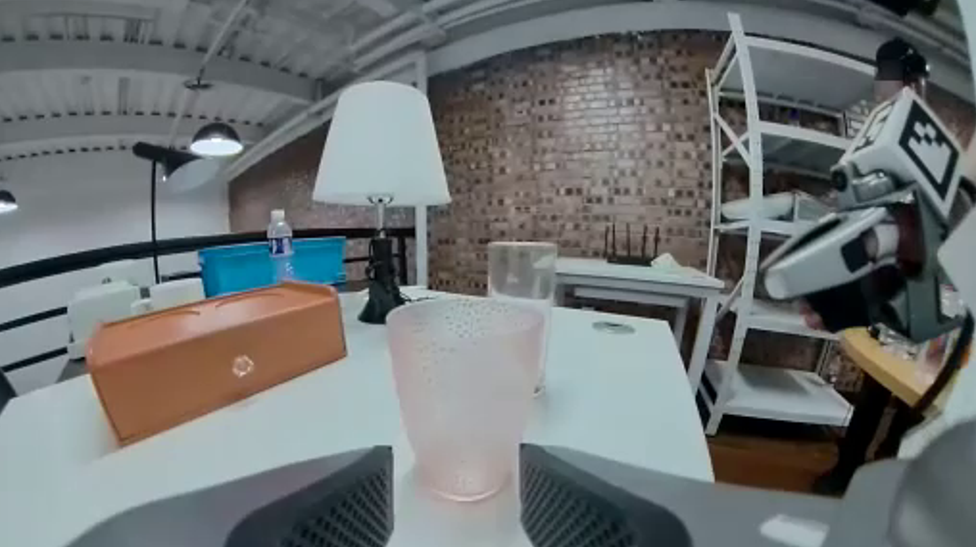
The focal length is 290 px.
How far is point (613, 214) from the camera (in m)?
1.76
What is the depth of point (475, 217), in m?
2.28
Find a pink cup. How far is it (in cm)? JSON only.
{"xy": [463, 356], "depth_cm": 12.3}
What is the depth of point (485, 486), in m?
0.14
